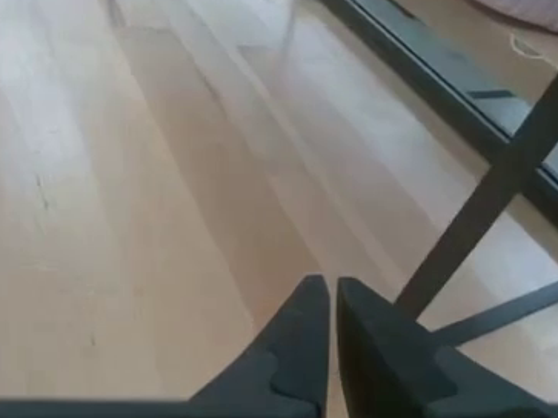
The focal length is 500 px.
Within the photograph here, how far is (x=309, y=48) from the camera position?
1.501 feet

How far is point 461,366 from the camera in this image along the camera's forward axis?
0.216 ft

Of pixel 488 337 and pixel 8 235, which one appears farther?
pixel 488 337

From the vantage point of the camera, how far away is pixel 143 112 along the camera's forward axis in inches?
12.47

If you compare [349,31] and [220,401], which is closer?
[220,401]

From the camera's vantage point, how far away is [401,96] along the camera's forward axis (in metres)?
0.438

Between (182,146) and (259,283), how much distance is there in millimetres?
107

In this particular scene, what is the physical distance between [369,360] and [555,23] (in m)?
0.119

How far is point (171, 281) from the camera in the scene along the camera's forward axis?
228 mm

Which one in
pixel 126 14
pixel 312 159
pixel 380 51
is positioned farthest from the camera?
pixel 380 51

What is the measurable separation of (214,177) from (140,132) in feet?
0.178

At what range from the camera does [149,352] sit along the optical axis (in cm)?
20.0

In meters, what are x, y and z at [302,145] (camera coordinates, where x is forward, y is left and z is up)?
(0.340, -0.015, 0.043)

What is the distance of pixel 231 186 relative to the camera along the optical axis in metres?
0.289

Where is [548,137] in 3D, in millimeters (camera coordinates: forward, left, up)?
(128, -69, 18)

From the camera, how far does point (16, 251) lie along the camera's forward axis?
21.7cm

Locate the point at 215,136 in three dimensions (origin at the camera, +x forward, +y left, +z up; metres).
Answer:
(0.320, 0.040, 0.046)

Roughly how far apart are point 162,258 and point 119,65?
0.176 m

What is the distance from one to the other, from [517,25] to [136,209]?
0.187 meters

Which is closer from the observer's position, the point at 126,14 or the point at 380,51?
the point at 126,14

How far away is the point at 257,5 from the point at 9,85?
0.273 metres

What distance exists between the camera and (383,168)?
34.6 centimetres

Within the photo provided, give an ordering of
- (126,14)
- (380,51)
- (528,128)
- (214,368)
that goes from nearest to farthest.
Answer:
(528,128) < (214,368) < (126,14) < (380,51)
